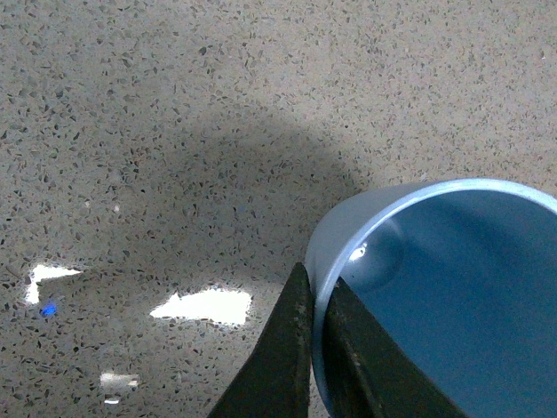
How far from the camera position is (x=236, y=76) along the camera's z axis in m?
0.170

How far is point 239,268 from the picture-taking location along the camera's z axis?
17.2 centimetres

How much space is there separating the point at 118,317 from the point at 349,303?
113 millimetres

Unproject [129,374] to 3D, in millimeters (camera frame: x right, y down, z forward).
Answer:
(-65, 73, 153)

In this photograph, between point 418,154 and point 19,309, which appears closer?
point 19,309

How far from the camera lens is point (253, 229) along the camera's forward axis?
17.4cm

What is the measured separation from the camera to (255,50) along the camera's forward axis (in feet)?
0.569

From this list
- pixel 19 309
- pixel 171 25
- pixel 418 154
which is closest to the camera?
pixel 19 309

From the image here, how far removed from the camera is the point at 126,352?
15.3 cm

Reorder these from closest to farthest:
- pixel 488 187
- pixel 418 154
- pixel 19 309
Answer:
pixel 488 187 < pixel 19 309 < pixel 418 154

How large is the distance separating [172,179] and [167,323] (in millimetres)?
65

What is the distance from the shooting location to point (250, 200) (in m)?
0.173

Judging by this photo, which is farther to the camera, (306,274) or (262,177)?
(262,177)

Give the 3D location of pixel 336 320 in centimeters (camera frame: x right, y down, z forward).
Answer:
(1.2, 2.4, 7.6)

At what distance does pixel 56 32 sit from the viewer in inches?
5.58

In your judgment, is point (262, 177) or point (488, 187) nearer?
point (488, 187)

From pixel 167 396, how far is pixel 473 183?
154 millimetres

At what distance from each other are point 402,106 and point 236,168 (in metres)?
0.107

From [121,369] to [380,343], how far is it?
0.129 meters

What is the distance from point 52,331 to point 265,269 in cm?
9.4

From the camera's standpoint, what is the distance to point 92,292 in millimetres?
147

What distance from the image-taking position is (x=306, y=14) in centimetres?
18.3

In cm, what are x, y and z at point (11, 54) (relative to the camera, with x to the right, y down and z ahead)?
(-10.3, -5.9, 13.6)
